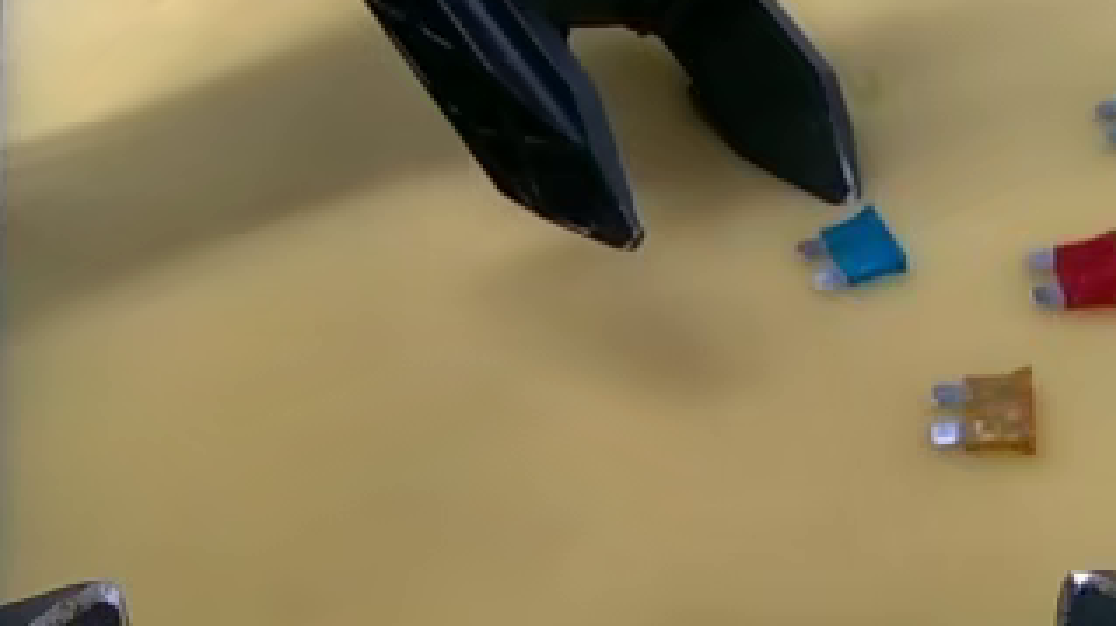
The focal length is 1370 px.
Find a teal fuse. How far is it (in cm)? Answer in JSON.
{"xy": [855, 253], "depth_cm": 27.9}
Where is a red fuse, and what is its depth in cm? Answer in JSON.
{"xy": [1086, 271], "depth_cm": 26.4}
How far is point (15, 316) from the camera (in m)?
0.331
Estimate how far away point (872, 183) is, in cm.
29.2
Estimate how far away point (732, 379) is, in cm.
26.9
